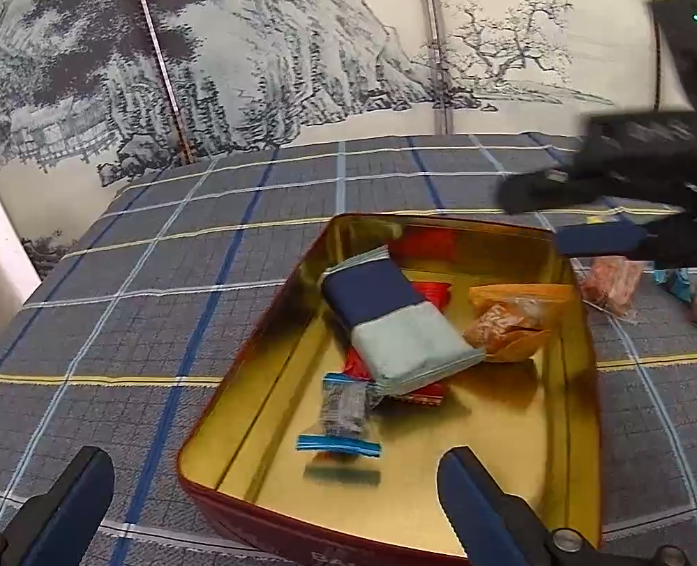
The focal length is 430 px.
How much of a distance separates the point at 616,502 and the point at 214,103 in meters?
0.80

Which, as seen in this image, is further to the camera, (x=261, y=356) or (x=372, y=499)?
(x=261, y=356)

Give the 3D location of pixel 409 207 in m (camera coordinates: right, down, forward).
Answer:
(0.064, -0.079, 0.442)

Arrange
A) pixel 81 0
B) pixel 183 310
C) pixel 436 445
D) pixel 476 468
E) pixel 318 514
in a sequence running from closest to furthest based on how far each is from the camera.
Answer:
pixel 476 468 → pixel 318 514 → pixel 436 445 → pixel 183 310 → pixel 81 0

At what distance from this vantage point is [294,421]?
9.06 inches

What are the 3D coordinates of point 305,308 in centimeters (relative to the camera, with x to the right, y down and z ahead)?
(-2.9, 1.7, 28.6)

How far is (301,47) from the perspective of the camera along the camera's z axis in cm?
67.6

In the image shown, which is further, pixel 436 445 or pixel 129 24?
pixel 129 24

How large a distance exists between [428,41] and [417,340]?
2.168ft

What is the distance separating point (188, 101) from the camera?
27.71 inches

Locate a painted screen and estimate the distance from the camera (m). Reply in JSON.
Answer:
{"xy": [208, 33], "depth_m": 0.636}

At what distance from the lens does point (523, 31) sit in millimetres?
655

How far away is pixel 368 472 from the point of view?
202 millimetres

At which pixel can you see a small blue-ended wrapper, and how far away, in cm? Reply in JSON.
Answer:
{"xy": [342, 417], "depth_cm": 20.2}

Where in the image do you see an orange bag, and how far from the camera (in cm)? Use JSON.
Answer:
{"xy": [516, 319], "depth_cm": 23.3}

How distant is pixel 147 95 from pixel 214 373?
649 millimetres

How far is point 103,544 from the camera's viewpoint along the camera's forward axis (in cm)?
16.4

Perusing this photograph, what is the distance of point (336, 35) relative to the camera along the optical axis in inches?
26.28

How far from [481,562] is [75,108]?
90.4 cm

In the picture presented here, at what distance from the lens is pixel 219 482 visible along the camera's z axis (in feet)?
0.63
